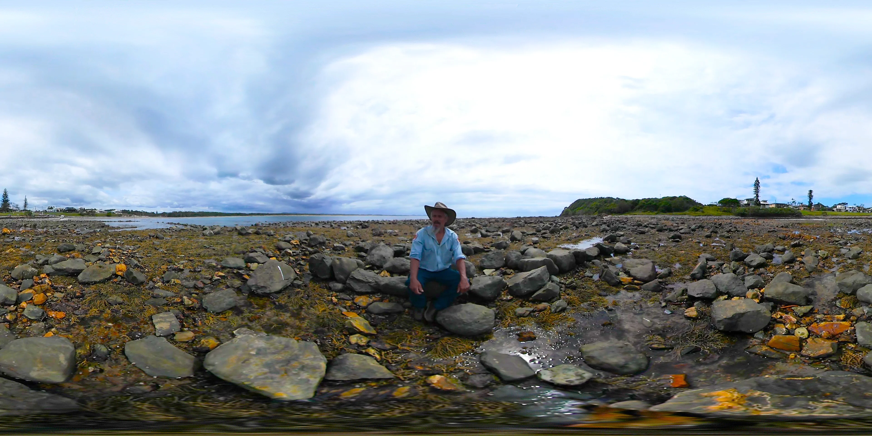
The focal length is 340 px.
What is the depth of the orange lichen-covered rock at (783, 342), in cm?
385.7
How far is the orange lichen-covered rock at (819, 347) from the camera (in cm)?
368.4
